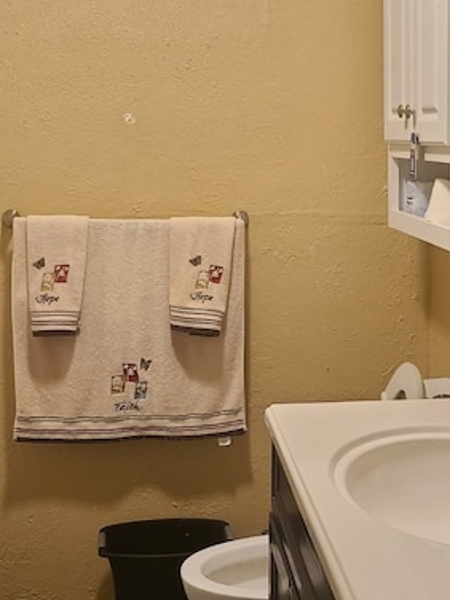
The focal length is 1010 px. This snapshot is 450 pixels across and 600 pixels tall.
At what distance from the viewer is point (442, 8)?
78.2 inches

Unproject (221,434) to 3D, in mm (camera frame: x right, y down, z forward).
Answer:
(-10, 364, 2745)

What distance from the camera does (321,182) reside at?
8.98 feet

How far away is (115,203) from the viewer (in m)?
2.70

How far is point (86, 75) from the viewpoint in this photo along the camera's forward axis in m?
2.63

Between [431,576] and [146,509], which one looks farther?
[146,509]

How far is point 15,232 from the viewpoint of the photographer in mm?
2632

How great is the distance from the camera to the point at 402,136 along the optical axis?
233cm

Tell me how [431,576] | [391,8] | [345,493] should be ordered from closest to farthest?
1. [431,576]
2. [345,493]
3. [391,8]

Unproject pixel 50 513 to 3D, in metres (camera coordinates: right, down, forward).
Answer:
(-0.48, 0.59, 2.82)

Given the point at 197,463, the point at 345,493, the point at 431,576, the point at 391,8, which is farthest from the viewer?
the point at 197,463

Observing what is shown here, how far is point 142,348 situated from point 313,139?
28.7 inches

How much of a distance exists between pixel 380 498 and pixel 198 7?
149 cm

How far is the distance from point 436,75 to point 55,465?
1494mm

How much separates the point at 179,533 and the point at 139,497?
0.15 m

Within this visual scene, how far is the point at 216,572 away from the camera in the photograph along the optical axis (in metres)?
2.45

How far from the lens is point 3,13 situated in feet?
8.51

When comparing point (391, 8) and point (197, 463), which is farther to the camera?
point (197, 463)

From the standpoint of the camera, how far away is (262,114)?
8.83 ft

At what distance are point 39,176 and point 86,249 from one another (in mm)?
240

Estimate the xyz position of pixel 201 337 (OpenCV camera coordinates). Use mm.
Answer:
(-62, 99, 2704)

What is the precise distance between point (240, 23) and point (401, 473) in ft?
4.60
